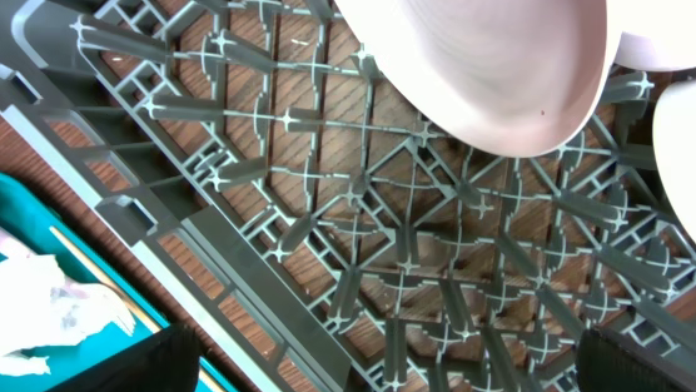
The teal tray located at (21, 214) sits 32.3 cm from the camera.
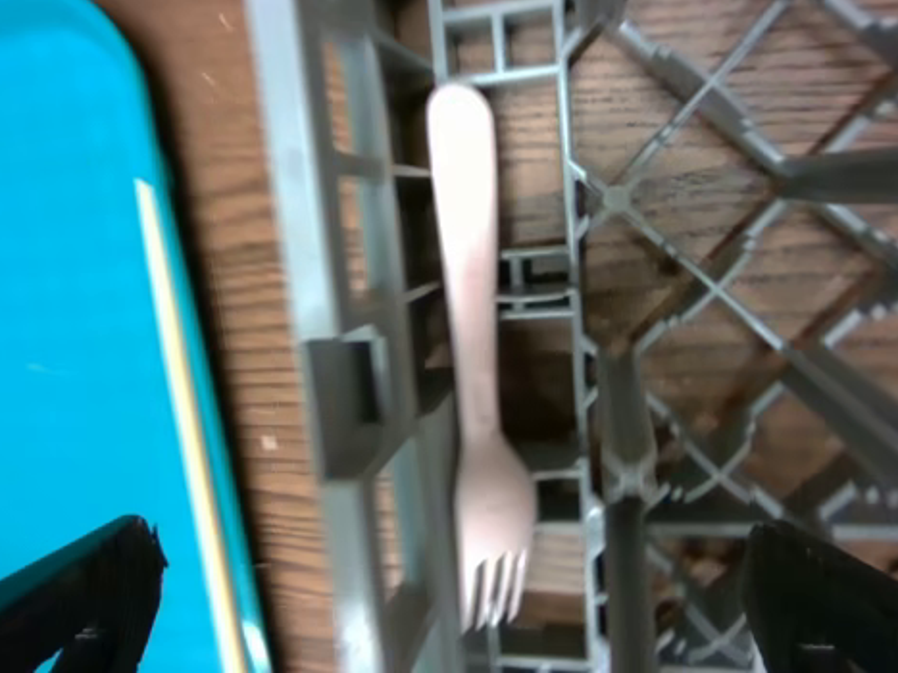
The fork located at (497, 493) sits 17.3 cm from the camera.
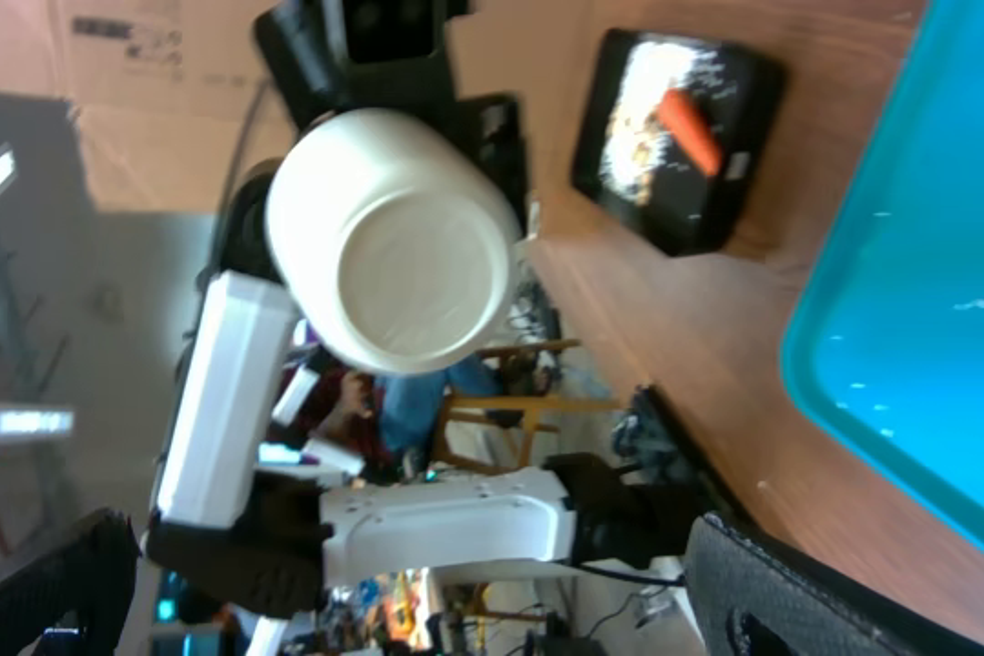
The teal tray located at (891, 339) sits 38.3 cm from the camera.
